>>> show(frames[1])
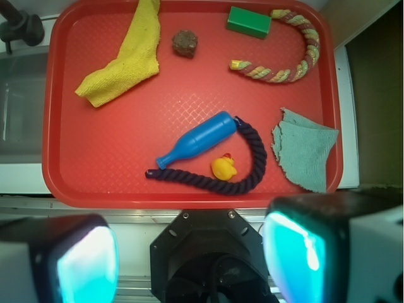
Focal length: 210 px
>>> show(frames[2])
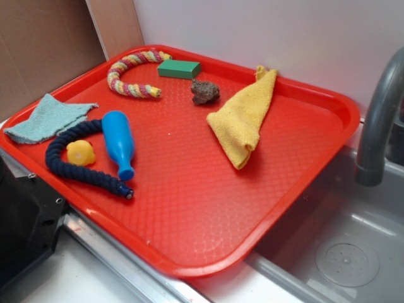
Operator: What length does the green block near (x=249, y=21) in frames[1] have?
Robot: approximately 6.2 centimetres
